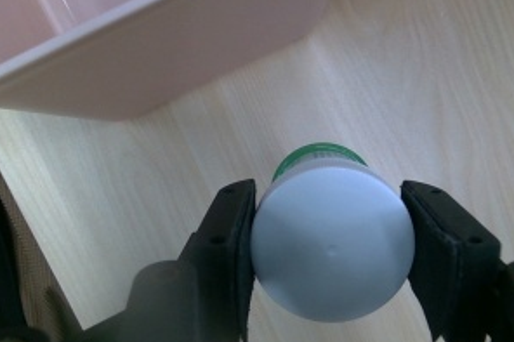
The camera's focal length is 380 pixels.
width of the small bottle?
The width across the small bottle works out to 3.8 cm.
